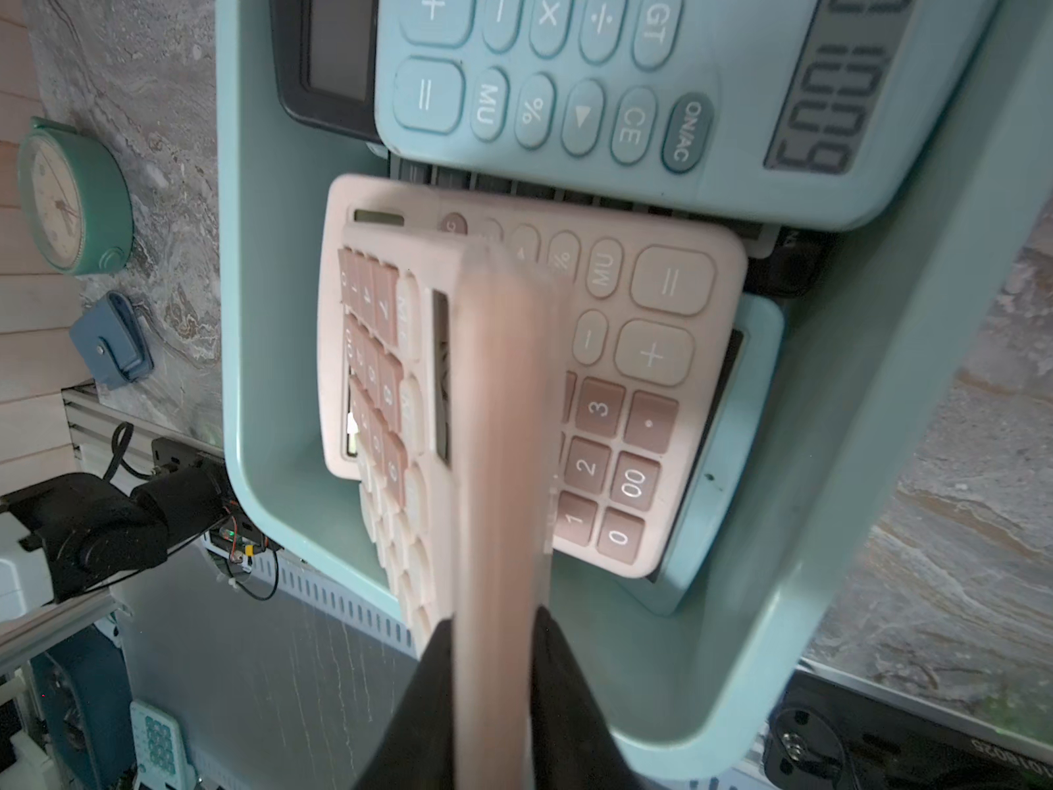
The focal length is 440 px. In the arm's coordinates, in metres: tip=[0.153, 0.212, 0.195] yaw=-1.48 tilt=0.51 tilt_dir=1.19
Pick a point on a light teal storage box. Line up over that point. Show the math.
Light teal storage box: at (921, 424)
Spot straight below the gripper: (588, 505)
Gap right in the picture ≈ 0.074 m
Gap up in the picture ≈ 0.043 m
Picture right, in the arm's axes = (cos(yaw), sin(yaw)) = (cos(-1.48), sin(-1.48)) = (0.091, -0.996)
Picture up, in the arm's axes = (-sin(yaw), cos(yaw)) = (0.996, 0.091)
Move = gap right × picture right + gap up × picture up = 0.074 × (0.091, -0.996) + 0.043 × (0.996, 0.091) = (0.050, -0.070) m
Target = tip + move = (0.153, 0.212) + (0.050, -0.070) = (0.203, 0.142) m
Distance to move = √(0.050² + (-0.070)²) = 0.086 m
Lined up before moving (within 0.02 m)? 0.086 ≥ 0.02, so no
